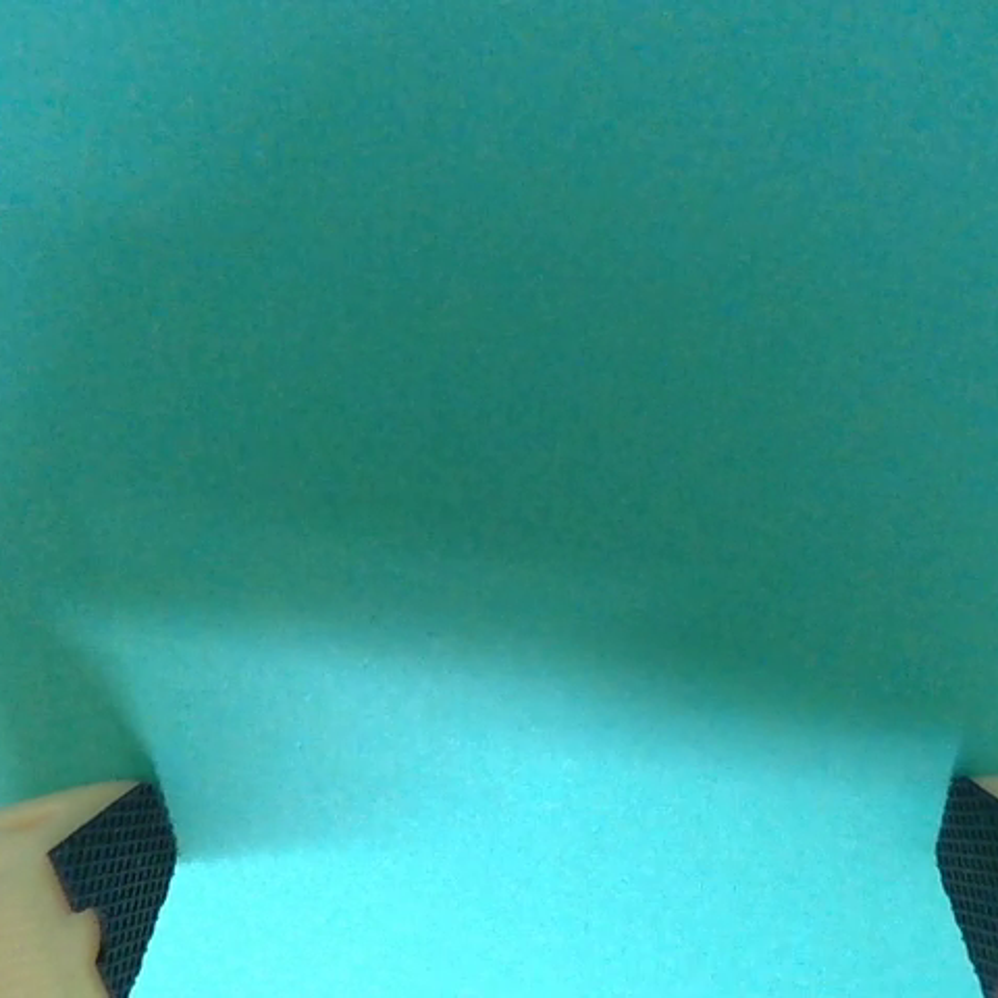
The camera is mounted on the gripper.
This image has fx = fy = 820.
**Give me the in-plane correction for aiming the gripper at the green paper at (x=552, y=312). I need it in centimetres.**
left 0.1, up 5.7

